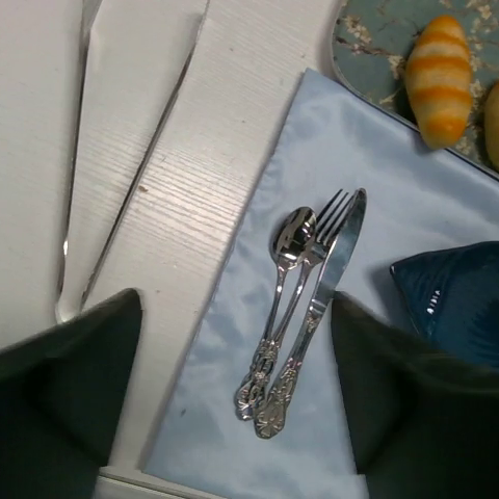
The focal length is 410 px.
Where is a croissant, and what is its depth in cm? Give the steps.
Pixel: (438, 72)
Edge pixels: (405, 82), (470, 82)
Size in pixels = 470 - 405 = 65 px
Physical size ≈ 5.3 cm
Depth = focal length · physical size / size in pixels = 410 · 5.3 / 65 = 33.4 cm
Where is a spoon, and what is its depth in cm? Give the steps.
Pixel: (294, 239)
Edge pixels: (238, 415), (305, 207)
Size in pixels = √((305 - 238)² + (415 - 207)²) = 219 px
Physical size ≈ 17.3 cm
Depth = focal length · physical size / size in pixels = 410 · 17.3 / 219 = 32.4 cm
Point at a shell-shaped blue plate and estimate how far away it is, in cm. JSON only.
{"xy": [475, 300], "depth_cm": 37.4}
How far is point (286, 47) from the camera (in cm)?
35.0
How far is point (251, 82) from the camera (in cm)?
33.9
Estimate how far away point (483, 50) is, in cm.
41.3
